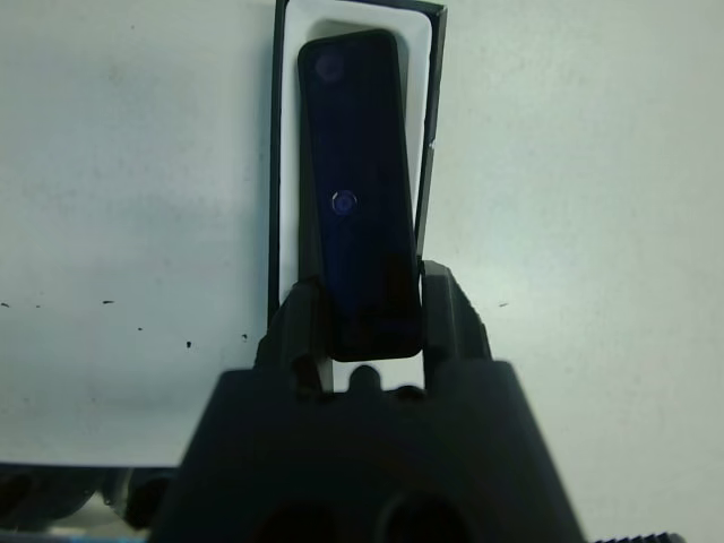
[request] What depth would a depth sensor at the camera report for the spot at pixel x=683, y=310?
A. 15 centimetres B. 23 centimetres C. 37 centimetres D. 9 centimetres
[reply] A
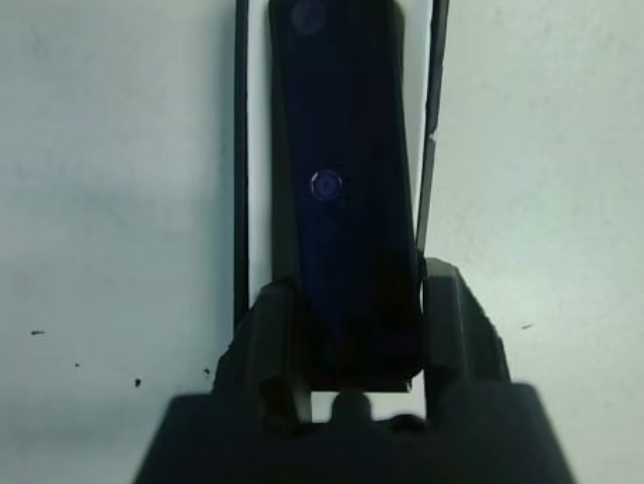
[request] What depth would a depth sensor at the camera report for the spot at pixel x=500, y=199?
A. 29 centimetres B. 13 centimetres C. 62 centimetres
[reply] B
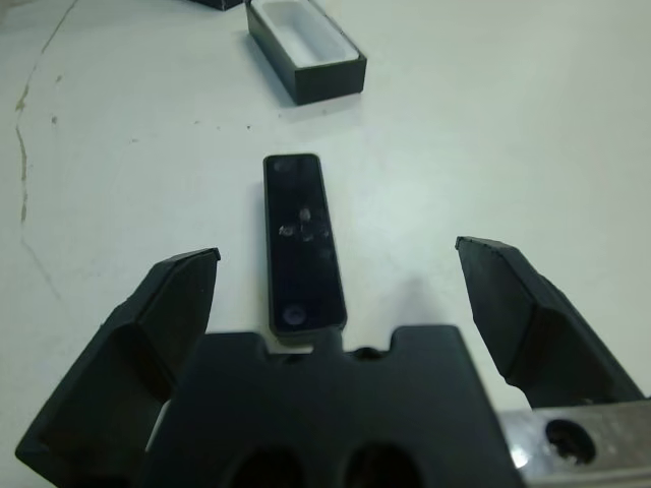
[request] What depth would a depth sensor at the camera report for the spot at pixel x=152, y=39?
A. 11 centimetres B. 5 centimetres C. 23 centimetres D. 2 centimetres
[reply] C
